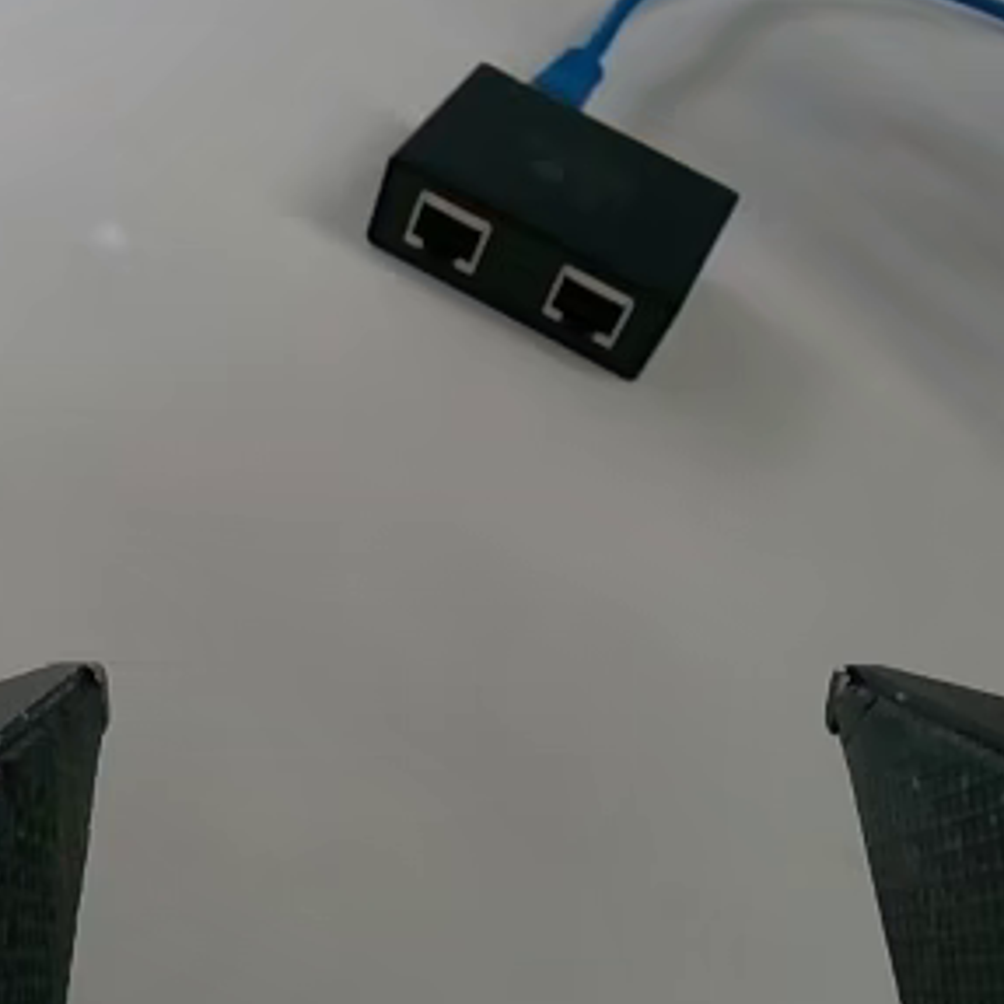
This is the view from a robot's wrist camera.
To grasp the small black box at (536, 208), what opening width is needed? Close to 0.052 m.
